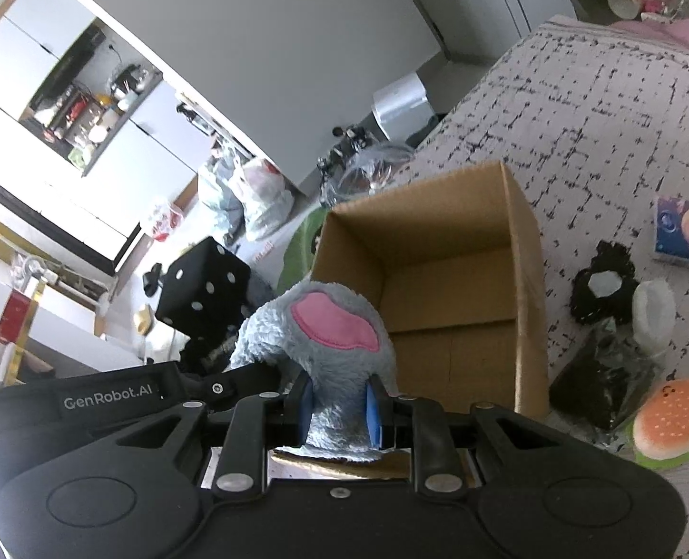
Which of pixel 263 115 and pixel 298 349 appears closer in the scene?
pixel 298 349

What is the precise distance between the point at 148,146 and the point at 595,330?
8.075 feet

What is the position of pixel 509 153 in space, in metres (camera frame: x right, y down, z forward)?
(0.171, -0.133, 0.326)

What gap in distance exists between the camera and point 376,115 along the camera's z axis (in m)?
1.176

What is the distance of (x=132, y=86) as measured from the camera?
1.768 meters

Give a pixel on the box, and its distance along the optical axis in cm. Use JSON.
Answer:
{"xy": [454, 291], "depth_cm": 28.9}

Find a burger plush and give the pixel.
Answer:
(668,424)

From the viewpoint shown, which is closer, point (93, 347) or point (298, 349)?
point (298, 349)

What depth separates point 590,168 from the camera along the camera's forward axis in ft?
0.862

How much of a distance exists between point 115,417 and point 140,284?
2.401 meters

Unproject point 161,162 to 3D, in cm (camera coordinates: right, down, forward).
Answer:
(-121.6, -79.7, 206.2)

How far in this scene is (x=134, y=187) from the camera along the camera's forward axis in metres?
2.055

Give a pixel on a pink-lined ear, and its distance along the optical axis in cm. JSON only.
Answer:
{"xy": [330, 324], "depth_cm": 14.4}

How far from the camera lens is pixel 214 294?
112.5cm

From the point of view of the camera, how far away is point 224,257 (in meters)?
1.222

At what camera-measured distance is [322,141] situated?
130.4cm

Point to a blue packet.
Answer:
[683,234]

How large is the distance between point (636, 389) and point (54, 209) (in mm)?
3198

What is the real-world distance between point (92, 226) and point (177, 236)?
1052 mm

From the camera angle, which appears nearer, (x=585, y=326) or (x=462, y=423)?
(x=462, y=423)

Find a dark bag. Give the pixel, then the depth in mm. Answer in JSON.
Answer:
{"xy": [602, 386], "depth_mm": 171}

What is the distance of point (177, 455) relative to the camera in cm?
6.0
